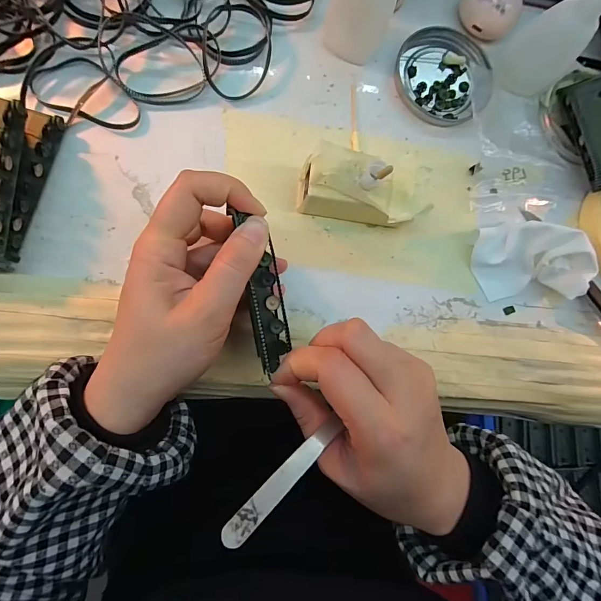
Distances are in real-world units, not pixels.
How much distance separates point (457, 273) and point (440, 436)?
13.4 cm

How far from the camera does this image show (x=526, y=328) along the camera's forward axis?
0.290 metres

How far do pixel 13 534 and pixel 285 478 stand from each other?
5.06 inches

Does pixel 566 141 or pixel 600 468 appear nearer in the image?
pixel 566 141

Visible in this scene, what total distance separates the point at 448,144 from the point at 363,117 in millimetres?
67

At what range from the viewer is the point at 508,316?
0.950 ft

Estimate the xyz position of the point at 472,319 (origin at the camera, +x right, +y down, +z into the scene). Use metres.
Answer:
(0.127, 0.014, 0.281)

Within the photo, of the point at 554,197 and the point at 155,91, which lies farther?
the point at 554,197

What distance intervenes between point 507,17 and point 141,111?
0.294 m

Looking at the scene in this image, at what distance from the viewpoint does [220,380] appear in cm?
23.9

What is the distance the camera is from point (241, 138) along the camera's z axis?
26.6cm

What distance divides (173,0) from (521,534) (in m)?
0.410

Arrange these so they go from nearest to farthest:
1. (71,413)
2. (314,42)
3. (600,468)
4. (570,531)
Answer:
(71,413) → (570,531) → (314,42) → (600,468)

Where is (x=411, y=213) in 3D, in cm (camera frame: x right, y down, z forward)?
(7.1, -5.6, 24.2)

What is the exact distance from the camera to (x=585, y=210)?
308 millimetres

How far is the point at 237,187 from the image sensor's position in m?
0.183

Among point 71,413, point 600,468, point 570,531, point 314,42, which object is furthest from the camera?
point 600,468

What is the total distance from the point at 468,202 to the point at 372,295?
0.108m

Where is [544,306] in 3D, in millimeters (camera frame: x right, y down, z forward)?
(187, 5, 295)

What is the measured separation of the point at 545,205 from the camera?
0.305 m

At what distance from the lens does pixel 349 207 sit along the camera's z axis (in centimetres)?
24.4

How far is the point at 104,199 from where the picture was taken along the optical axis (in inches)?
9.43

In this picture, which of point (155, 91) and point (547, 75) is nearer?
point (155, 91)
